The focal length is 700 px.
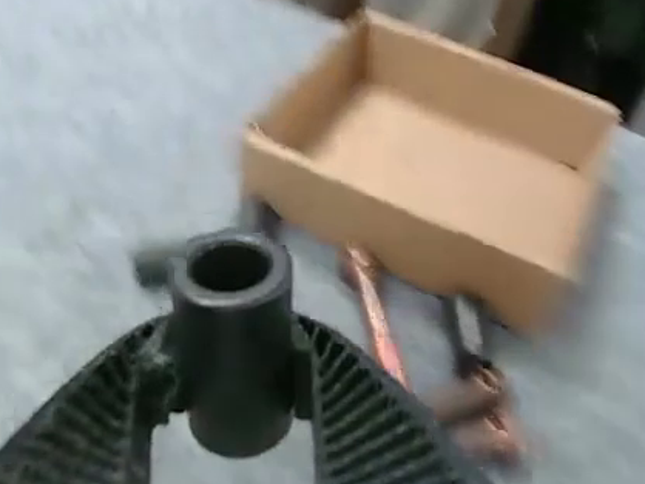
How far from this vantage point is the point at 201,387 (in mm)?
118

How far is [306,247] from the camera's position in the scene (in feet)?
1.09

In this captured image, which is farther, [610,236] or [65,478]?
[610,236]

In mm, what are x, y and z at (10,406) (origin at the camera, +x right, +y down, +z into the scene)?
(-116, 61, 255)

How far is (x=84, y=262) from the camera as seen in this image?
306 millimetres

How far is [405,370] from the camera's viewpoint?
11.41 inches

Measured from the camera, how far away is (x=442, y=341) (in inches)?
11.94

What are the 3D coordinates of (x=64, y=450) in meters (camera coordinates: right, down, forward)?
(-0.034, 0.028, 0.092)

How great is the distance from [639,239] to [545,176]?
0.06 metres

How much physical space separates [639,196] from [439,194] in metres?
0.11

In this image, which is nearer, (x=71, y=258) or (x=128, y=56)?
(x=71, y=258)

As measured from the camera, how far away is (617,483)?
0.27 m

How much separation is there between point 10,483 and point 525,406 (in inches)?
9.22

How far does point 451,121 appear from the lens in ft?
1.35

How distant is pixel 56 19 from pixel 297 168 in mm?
232

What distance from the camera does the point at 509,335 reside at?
0.31m

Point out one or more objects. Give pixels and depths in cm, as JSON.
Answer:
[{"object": "black sleeve", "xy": [232, 329], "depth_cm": 11.0}, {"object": "held bolt", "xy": [232, 369], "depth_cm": 11.5}]

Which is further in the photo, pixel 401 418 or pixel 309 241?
pixel 309 241
